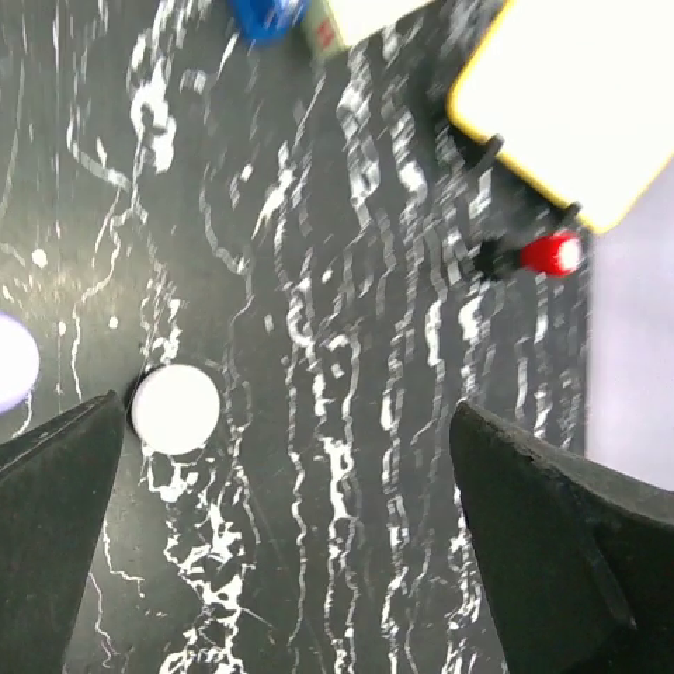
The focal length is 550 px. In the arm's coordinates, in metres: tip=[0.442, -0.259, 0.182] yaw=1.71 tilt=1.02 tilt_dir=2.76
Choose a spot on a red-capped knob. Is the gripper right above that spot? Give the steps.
Red-capped knob: at (555, 253)
Where the gripper would land: (77, 365)
Error right in the image ≈ 0.349 m
Error up in the image ≈ 0.078 m
Image right, in the arm's axes = (cos(yaw), sin(yaw)) = (cos(1.71), sin(1.71)) = (-0.139, 0.990)
Image up, in the arm's axes = (-sin(yaw), cos(yaw)) = (-0.990, -0.139)
Move = error right × image right + error up × image up = 0.349 × (-0.139, 0.990) + 0.078 × (-0.990, -0.139) = (-0.126, 0.335) m
New position = tip + move = (0.442, -0.259) + (-0.126, 0.335) = (0.316, 0.076) m
Length of the move = √((-0.126)² + 0.335²) = 0.358 m
Lined up (within 0.02 m)? 0.358 ≥ 0.02, so no
